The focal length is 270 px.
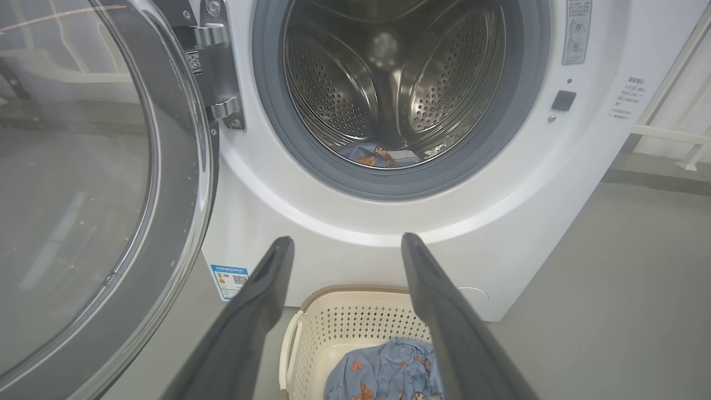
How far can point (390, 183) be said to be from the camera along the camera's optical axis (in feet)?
1.258

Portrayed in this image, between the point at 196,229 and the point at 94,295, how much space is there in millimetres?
94

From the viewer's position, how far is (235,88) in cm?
30.2

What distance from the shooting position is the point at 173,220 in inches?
8.33

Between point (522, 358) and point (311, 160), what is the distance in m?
0.516

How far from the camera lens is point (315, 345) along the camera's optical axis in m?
0.450

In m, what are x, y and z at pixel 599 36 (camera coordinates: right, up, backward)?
(0.246, 0.159, -0.260)

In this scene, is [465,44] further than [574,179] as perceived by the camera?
Yes

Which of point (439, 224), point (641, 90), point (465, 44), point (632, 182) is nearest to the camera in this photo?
point (641, 90)

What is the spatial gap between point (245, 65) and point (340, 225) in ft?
0.807

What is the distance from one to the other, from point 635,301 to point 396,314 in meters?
0.610

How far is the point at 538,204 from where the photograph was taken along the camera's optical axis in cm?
36.0

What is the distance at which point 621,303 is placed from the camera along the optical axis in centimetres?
60.3

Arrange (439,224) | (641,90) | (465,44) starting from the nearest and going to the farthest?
(641,90) → (439,224) → (465,44)

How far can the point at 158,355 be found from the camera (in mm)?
447

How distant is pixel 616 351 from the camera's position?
50.5 centimetres

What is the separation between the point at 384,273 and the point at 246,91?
1.096 feet

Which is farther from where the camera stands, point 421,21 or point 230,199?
point 421,21

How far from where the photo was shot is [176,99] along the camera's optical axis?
0.557 feet

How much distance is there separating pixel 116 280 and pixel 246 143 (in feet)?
0.651

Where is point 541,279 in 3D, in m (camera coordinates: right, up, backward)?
(0.446, -0.206, -0.643)

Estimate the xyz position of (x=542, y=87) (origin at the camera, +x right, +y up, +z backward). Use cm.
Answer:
(20.8, 11.9, -29.6)

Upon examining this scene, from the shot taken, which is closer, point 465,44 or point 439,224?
point 439,224
